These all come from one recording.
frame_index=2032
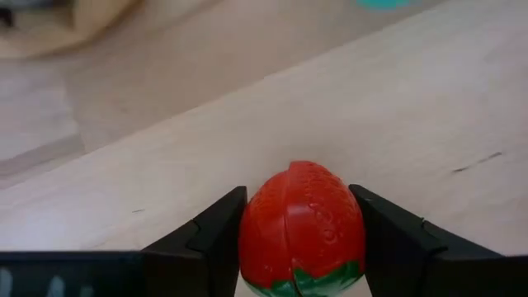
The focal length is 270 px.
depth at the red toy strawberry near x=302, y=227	0.07 metres.
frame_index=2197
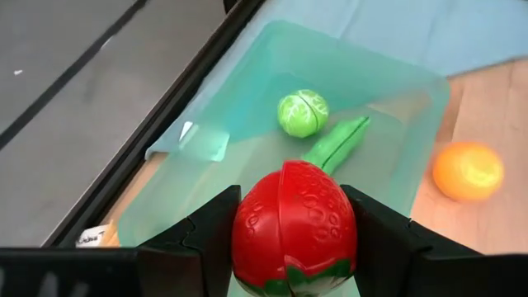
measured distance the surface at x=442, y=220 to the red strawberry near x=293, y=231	0.24 metres.
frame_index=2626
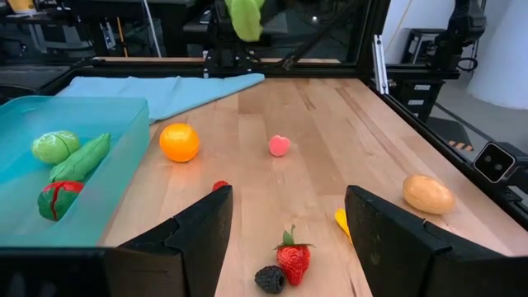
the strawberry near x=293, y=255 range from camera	0.24 metres.
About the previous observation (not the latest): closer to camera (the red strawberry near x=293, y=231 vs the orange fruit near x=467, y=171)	The red strawberry.
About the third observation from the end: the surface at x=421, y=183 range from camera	0.13 metres.
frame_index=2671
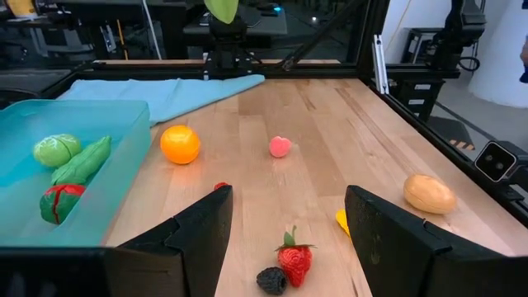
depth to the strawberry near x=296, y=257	0.24 metres.
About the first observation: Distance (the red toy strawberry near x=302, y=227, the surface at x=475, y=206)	0.10 metres.
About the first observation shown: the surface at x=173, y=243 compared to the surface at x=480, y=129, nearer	The surface at x=173, y=243.
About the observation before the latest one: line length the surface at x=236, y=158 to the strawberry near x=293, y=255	0.20 metres.
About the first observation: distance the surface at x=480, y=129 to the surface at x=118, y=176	0.18 metres.
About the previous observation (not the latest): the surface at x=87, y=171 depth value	0.34 metres.
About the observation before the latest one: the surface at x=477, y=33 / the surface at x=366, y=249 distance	0.85 metres.
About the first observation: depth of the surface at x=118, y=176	0.14 metres.
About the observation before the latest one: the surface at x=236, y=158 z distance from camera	0.40 metres.
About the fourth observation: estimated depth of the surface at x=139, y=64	0.72 metres.
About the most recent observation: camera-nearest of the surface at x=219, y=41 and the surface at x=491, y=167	The surface at x=491, y=167.
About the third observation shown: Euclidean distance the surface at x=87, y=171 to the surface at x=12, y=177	0.10 metres.
